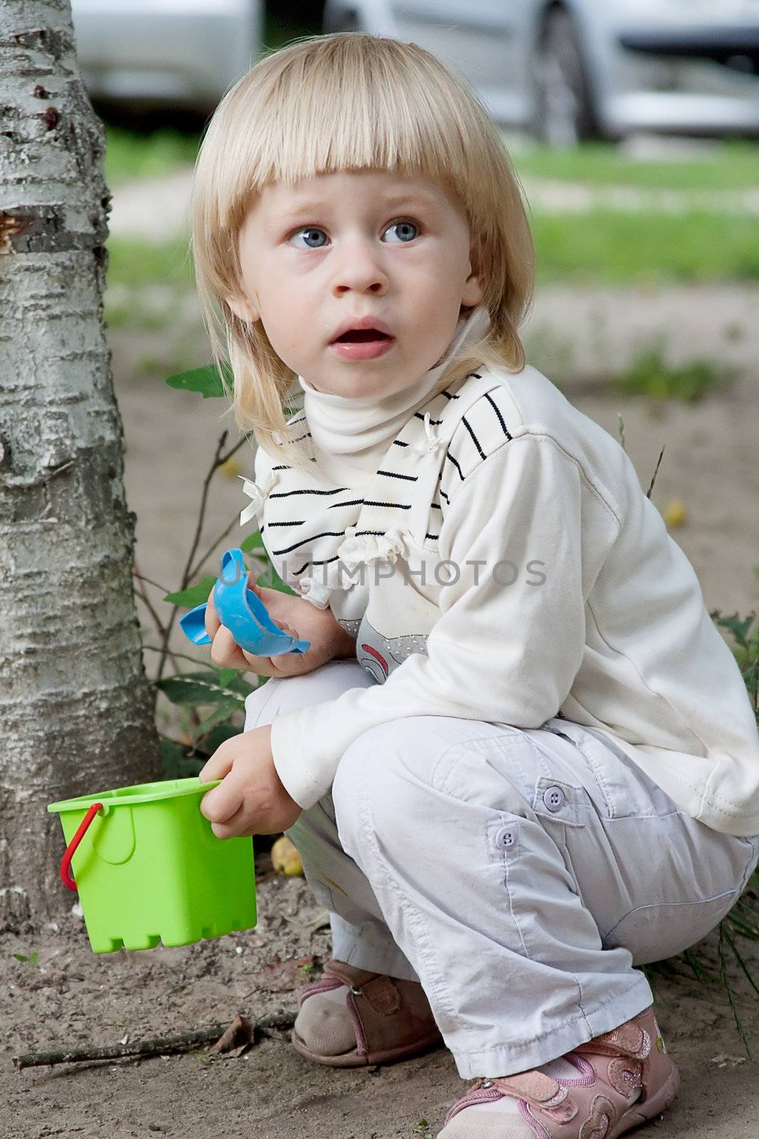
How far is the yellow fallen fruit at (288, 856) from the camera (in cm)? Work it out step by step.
Edge pixels: (283, 835), (292, 877)
True size ≈ 7.1 cm
Size in the image = sqrt((292 - 283)^2 + (877 - 835)^2) = 43 px
Focal length ≈ 2730 px
Distance from the camera = focal length * true size / size in the image = 2730 * 7.1 / 43 = 450.8 cm
